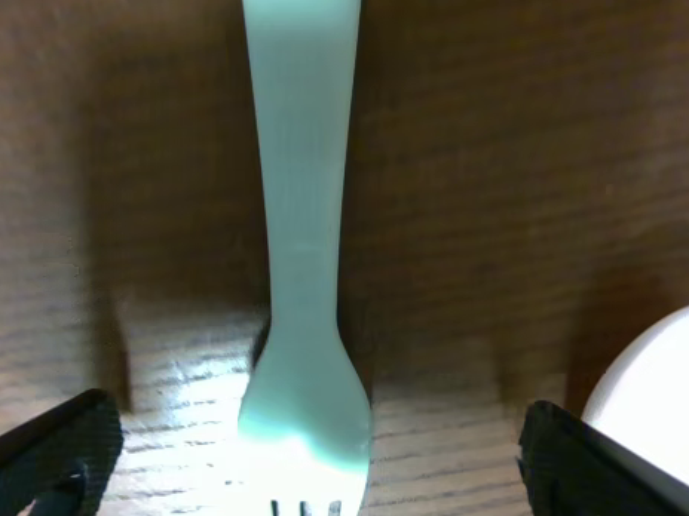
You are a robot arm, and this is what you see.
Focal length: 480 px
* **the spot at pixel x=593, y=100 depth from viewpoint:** 9 cm
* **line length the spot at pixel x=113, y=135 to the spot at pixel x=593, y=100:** 9 cm
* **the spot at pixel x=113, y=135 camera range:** 8 cm
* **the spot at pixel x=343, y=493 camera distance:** 10 cm
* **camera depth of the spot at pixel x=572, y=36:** 9 cm
